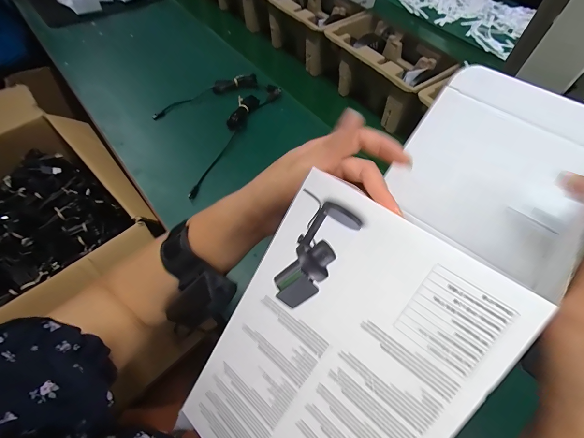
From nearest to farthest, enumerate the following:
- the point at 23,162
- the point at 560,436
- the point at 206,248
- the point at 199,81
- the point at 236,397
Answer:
the point at 560,436 → the point at 236,397 → the point at 206,248 → the point at 23,162 → the point at 199,81

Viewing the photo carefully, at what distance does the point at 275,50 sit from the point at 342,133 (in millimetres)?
649

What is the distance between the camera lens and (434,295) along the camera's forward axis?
167 mm

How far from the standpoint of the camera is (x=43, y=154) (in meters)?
0.597

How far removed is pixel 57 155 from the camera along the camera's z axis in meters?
0.606

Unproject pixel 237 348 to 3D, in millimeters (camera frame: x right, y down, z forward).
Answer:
(-42, 98, 227)

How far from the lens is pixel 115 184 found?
0.761 m

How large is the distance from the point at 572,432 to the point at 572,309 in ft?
0.232

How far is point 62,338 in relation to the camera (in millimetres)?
222

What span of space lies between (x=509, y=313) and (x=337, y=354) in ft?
0.323

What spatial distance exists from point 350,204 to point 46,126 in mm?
616

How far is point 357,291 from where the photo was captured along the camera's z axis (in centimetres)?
18.7

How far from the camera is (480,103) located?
0.258 metres

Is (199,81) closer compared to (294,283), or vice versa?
(294,283)

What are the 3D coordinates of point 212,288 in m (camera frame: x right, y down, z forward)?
(-0.064, 0.057, 0.243)

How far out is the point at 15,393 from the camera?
0.176 metres

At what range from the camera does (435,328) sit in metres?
0.166

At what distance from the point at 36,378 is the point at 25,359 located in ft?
0.055

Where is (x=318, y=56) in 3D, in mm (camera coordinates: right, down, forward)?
(55, -341, 626)

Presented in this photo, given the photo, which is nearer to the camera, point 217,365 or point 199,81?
point 217,365

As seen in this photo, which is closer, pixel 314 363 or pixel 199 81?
pixel 314 363

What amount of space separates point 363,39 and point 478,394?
0.594 meters

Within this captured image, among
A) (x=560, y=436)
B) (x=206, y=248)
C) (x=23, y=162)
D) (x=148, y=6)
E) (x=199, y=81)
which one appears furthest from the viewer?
(x=199, y=81)
